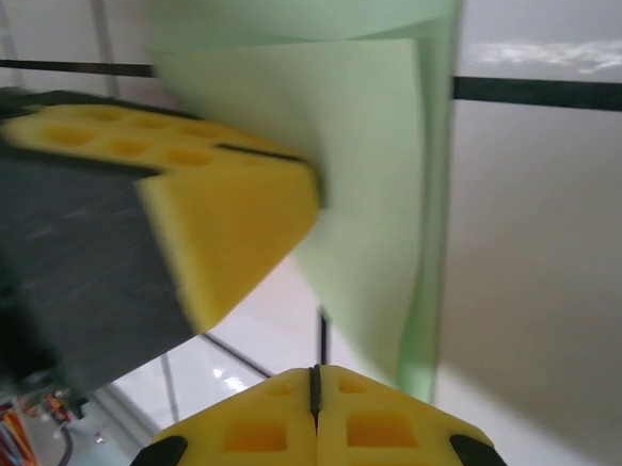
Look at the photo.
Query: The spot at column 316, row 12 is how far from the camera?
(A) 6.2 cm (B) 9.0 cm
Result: (B) 9.0 cm
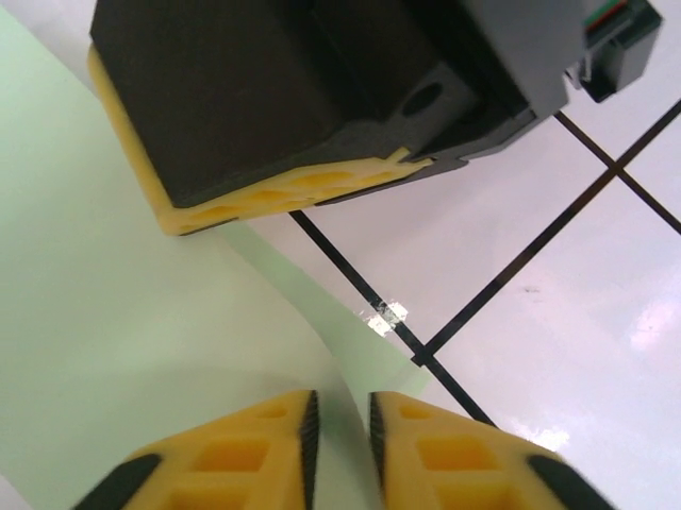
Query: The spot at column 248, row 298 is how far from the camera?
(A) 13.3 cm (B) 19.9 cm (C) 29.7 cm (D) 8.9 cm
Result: (A) 13.3 cm
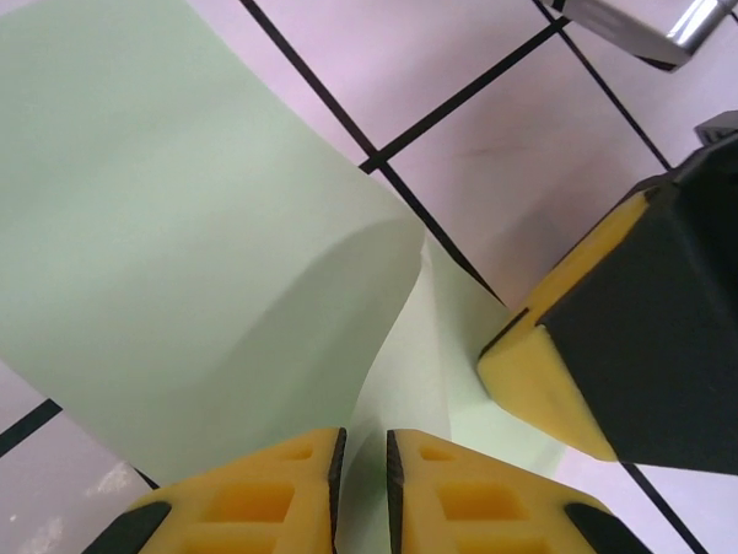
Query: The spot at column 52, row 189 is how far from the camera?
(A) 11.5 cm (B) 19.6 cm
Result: (A) 11.5 cm
